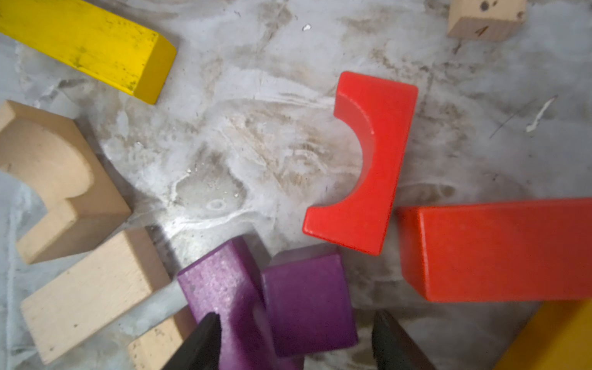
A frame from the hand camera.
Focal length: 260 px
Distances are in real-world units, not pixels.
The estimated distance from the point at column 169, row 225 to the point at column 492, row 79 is 16.2 cm.
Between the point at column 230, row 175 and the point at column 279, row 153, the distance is 2.5 cm.
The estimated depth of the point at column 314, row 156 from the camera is 12.1 cm.
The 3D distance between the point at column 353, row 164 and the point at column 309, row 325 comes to 6.5 cm.
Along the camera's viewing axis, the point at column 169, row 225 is 12.8 cm out.
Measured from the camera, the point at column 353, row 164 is 11.9 cm away.
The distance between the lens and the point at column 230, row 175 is 12.6 cm.
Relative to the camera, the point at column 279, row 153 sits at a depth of 12.3 cm.
